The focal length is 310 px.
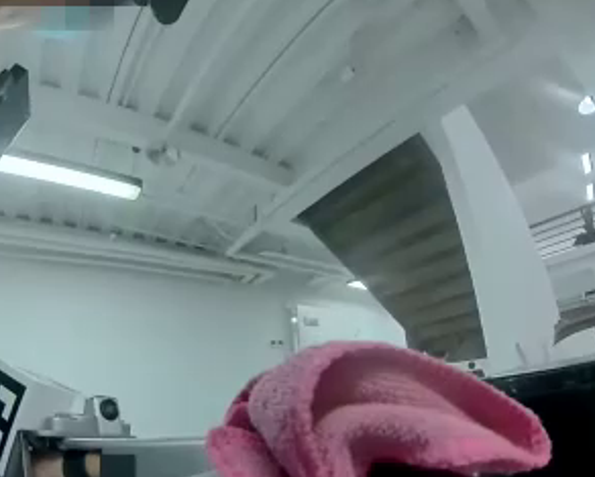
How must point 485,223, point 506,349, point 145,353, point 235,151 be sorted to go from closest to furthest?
point 506,349
point 485,223
point 235,151
point 145,353

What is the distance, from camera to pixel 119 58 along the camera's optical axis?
157.8 centimetres

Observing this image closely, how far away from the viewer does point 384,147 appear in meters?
2.078

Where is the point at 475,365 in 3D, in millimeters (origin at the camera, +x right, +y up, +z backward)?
(1274, -861, -1849)

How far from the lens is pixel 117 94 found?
5.843 ft

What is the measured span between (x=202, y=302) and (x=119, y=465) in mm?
3496

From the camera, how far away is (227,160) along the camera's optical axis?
225.0 cm

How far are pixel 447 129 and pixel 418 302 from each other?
1.927 meters

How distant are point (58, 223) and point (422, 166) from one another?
3408 millimetres

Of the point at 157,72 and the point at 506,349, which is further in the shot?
the point at 157,72

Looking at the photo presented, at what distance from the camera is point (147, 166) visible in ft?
7.792

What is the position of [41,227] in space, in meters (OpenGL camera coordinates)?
(-2.406, 0.218, -2.541)

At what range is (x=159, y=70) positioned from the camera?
171.2 centimetres

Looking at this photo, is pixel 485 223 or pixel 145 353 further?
pixel 145 353

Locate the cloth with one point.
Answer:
(363, 457)

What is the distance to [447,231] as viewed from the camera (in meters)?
2.551

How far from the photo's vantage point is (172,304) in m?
3.188

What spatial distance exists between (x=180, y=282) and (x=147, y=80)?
7.182 ft
